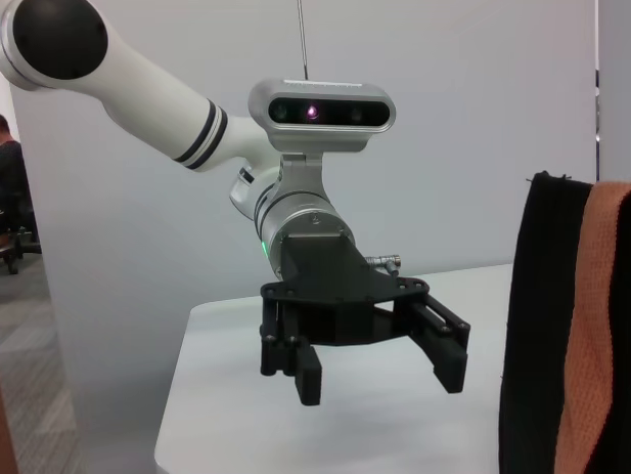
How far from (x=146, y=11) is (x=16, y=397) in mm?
1684

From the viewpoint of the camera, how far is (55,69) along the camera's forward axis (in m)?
0.436

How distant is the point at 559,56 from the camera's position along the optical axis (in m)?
0.888

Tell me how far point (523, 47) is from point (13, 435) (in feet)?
5.629

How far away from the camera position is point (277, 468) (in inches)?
17.58

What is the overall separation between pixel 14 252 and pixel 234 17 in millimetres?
3591

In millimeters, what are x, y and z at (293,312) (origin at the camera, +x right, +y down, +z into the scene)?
(-13, 43, 350)

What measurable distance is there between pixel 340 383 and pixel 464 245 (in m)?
0.431

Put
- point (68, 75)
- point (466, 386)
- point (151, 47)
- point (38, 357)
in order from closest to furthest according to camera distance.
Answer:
point (68, 75)
point (466, 386)
point (151, 47)
point (38, 357)

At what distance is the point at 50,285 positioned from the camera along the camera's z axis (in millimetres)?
891

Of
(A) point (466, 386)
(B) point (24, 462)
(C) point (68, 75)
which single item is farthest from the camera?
(B) point (24, 462)

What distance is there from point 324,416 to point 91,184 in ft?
1.708

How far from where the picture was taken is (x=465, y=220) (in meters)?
0.927

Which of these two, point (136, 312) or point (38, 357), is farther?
point (38, 357)

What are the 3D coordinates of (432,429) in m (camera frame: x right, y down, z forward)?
(0.090, 0.149, 0.480)

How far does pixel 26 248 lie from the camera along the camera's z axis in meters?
4.004

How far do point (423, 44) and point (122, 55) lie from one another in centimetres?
51.1

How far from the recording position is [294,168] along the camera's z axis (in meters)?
0.482

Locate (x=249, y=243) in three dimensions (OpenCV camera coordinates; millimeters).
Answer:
(-97, 9, 905)

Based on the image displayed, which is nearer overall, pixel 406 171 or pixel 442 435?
pixel 442 435

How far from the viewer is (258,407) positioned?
543 mm

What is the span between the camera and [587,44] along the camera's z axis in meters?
0.887

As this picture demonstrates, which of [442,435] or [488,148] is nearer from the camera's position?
[442,435]
